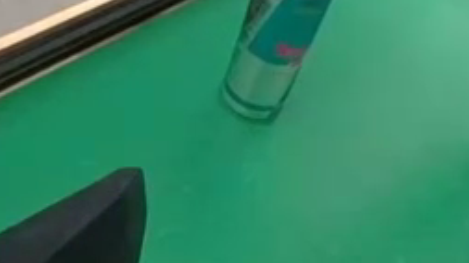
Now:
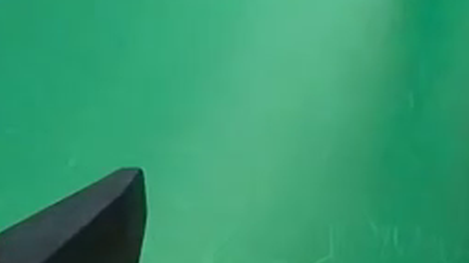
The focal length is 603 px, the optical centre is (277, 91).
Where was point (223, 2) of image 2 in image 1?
[401, 89]
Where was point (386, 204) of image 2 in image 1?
out of view
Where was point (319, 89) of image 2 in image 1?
[466, 197]
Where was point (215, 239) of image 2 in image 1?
out of view
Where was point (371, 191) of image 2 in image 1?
out of view
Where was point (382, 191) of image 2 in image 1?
out of view
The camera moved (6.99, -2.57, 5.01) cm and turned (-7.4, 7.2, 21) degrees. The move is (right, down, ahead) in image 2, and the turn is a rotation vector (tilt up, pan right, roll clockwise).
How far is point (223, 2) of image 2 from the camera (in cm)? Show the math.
Match in image 1: (401, 89)
Lens distortion: small
Corrected for the turn = (401, 89) rotated by (7.4, -7.2, -21) degrees = (303, -18)
Shift in x = 303 − 223 = 80 px
Pixels from centre = 303 − 277 = 26 px
Depth = (focal length × move right − pixels from centre × move ahead) ÷ shift = (603 × 6.99 − 26 × 5.01) ÷ 80 = (4214.97 − 130.26) ÷ 80 = 4084.71 ÷ 80 = 51.1 cm
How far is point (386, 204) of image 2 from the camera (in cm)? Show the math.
Match in image 1: out of view, so can't triangulate
Depth by eye ≈ 40.1 cm
